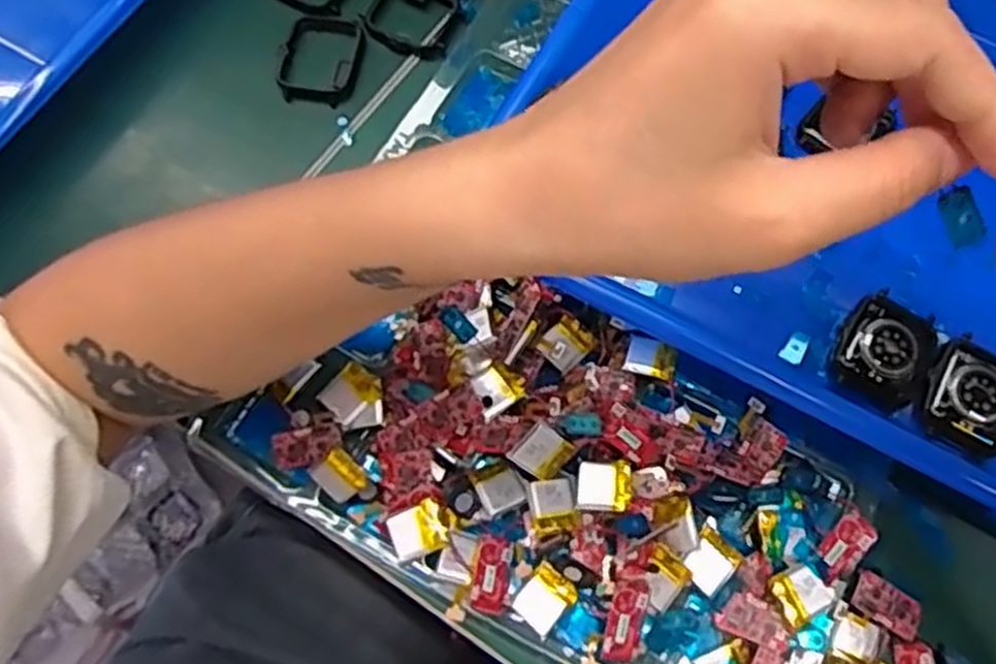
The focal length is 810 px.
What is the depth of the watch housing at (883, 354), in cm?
34.0
